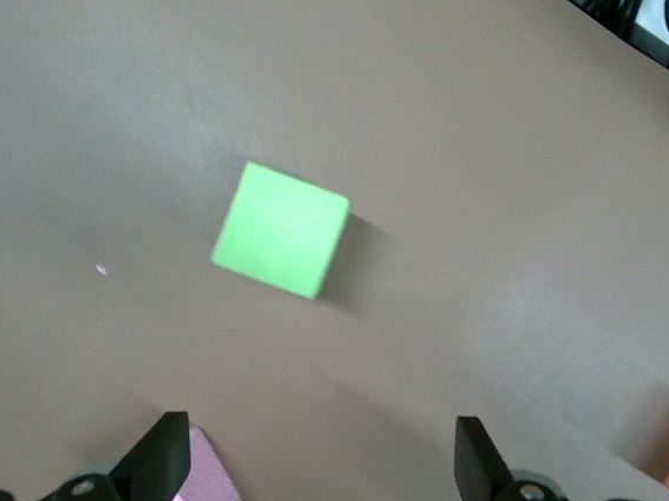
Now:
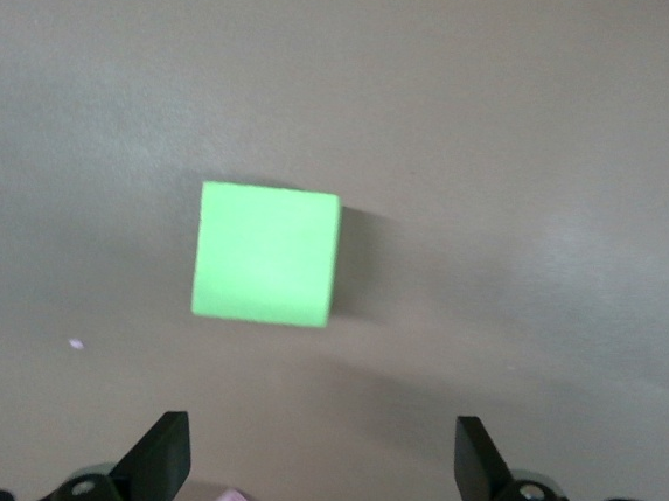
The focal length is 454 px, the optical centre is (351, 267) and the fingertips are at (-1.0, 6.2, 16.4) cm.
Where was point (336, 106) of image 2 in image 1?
[363, 130]
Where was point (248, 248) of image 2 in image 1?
[268, 221]
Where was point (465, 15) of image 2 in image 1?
[479, 82]
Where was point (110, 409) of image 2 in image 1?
[115, 331]
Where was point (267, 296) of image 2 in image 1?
[274, 261]
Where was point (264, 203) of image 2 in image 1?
[290, 189]
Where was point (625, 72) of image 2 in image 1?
[600, 163]
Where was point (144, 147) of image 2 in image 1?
[202, 124]
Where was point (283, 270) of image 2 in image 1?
[291, 245]
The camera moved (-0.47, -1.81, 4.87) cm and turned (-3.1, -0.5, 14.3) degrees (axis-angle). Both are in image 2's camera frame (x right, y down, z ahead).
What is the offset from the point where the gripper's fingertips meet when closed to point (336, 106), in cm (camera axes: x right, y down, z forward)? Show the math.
Same point in image 1: (363, 130)
Lens distortion: small
Corrected for the turn = (363, 130) rotated by (3.1, 0.5, -14.3) degrees = (329, 104)
Disparity in x = 329 - 336 = -7 px, too small to triangulate
Depth ≈ 25.0 cm
Right of the camera = (x - centre x) × depth / focal length = (336 - 351) × 25.0 / 454 = -0.8 cm
Down from the camera = (y - centre y) × depth / focal length = (106 - 267) × 25.0 / 454 = -8.9 cm
From the fingertips = (right, down, depth) - fingertips = (-0.8, -8.9, 25.0) - (-1.0, 6.2, 16.4) = (0.2, -15.1, 8.6) cm
Is that point where the fingertips would close? no
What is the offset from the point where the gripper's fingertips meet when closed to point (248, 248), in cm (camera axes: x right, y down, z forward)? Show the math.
Same point in image 1: (268, 221)
Lens distortion: small
Corrected for the turn = (268, 221) rotated by (3.1, 0.5, -14.3) degrees = (260, 218)
Disparity in y = 218 - 248 = -30 px
Pixels from centre = 218 - 267 = -49 px
Depth = (focal length × move down - pixels from centre × move ahead) / disparity = (454 × (-1.81) - (-49) × 4.87) / (-30) = (-821.74 - (-238.63)) / (-30) = -583.11 / (-30) = 19.4 cm
Right of the camera = (x - centre x) × depth / focal length = (248 - 351) × 19.4 / 454 = -4.4 cm
Down from the camera = (y - centre y) × depth / focal length = (248 - 267) × 19.4 / 454 = -0.8 cm
From the fingertips = (right, down, depth) - fingertips = (-4.4, -0.8, 19.4) - (-1.0, 6.2, 16.4) = (-3.4, -7.0, 3.0) cm
Is that point where the fingertips would close? no
